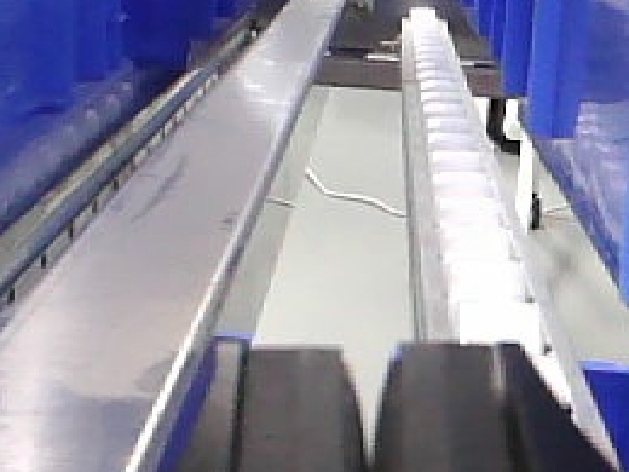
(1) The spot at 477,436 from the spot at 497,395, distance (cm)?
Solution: 0.6 cm
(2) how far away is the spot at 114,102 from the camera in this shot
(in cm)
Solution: That's 55.5 cm.
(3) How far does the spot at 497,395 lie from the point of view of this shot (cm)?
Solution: Roughly 10.0 cm from the viewpoint.
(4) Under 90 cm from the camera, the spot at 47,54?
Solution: Yes.
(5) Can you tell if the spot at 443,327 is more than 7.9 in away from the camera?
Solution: Yes.
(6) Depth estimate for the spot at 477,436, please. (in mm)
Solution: 95 mm.
